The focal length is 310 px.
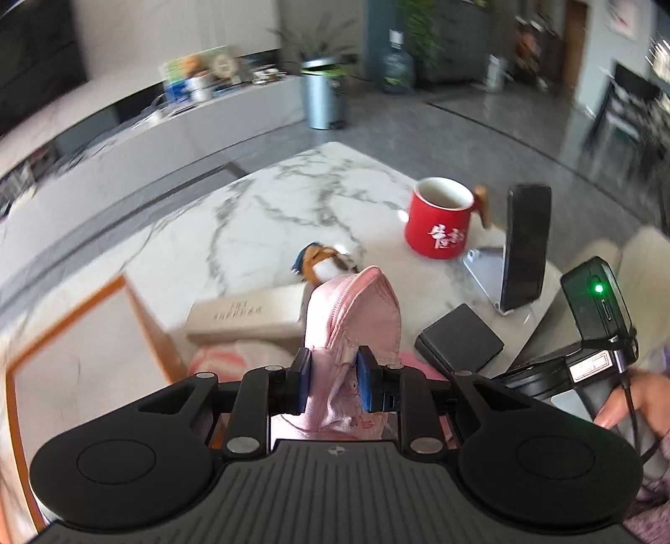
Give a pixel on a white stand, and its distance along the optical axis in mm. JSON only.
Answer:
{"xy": [490, 273], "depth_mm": 407}

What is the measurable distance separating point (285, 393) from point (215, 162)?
5.713ft

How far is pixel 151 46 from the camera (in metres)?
1.129

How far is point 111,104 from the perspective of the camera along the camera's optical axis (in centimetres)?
120.3

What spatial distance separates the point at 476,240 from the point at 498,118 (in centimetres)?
227.8

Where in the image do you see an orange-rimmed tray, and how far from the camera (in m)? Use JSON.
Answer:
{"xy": [71, 347], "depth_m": 0.262}

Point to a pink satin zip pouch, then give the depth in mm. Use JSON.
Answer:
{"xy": [354, 318], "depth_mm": 151}

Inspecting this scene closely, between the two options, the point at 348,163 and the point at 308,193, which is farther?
the point at 348,163

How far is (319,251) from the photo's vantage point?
0.371 m

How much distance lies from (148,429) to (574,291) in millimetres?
219

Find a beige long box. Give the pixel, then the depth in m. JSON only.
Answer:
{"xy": [247, 314], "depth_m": 0.324}

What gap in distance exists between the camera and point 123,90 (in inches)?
46.98

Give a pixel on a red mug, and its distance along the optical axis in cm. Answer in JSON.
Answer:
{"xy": [440, 221], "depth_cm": 38.3}

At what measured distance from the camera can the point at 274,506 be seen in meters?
0.043

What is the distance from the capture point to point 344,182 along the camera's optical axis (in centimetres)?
58.1

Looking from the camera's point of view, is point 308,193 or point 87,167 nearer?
point 308,193

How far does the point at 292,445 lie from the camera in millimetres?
61

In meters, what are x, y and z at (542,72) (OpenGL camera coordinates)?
(2.855, 2.888, -2.904)

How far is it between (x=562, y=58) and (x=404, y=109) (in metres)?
3.371

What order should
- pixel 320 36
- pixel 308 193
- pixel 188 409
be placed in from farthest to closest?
pixel 320 36 → pixel 308 193 → pixel 188 409

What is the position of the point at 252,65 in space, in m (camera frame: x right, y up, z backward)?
(-0.534, 1.358, -1.590)

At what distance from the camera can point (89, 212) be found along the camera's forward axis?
1.277m
